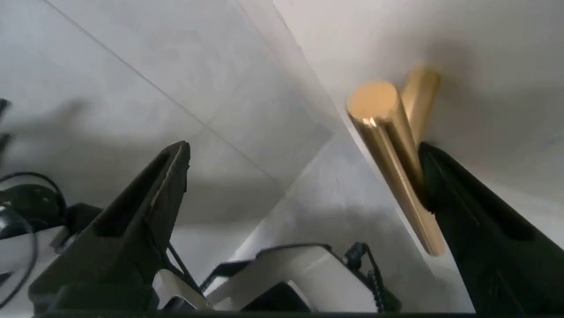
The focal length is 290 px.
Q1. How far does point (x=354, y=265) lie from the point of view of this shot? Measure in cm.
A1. 79.1

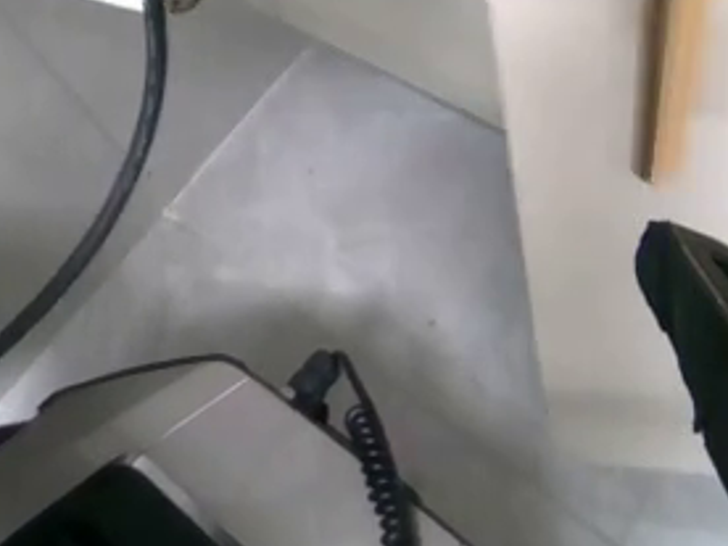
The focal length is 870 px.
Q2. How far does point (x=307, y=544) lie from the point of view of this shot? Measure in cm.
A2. 82.4

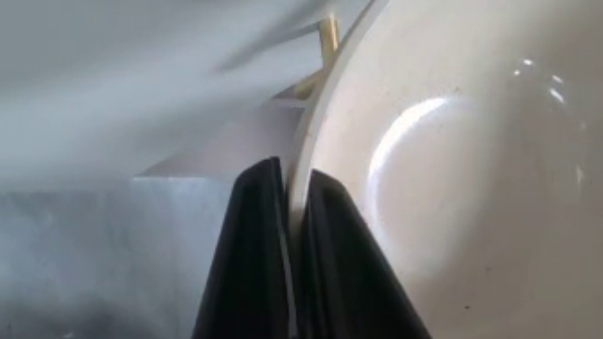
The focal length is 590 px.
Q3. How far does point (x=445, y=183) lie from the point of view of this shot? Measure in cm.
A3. 17.6

